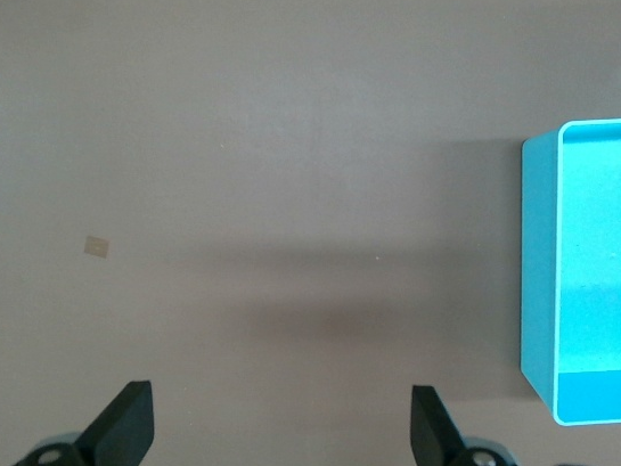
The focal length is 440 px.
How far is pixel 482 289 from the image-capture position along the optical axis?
1.811 feet

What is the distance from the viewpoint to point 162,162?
0.542 metres

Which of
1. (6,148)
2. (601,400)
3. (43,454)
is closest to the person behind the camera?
(43,454)

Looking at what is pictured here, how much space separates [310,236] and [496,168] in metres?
0.241

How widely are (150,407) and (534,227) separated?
468 mm

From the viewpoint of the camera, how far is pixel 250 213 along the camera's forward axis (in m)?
0.548

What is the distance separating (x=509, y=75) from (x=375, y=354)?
1.244 ft

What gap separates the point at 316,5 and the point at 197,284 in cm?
36.7

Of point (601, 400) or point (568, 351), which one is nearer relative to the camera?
point (601, 400)

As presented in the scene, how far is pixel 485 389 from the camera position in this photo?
56.9 cm

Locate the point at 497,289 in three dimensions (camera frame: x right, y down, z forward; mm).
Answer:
(236, 72, 551)

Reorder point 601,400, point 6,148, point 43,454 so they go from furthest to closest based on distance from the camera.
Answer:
point 6,148 → point 601,400 → point 43,454

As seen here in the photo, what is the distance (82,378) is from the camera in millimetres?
583

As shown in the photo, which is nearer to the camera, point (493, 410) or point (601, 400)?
point (601, 400)

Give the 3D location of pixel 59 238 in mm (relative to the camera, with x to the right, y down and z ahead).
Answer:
(-318, 7, 559)

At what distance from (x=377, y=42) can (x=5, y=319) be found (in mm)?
588

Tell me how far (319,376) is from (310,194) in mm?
237

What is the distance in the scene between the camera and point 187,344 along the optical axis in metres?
0.572

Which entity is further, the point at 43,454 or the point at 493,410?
the point at 493,410

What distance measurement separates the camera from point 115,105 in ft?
1.754

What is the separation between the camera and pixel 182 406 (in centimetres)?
58.3

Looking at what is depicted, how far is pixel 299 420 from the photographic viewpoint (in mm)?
581

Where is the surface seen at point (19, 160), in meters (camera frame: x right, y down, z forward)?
(-0.361, -0.091, 0.547)
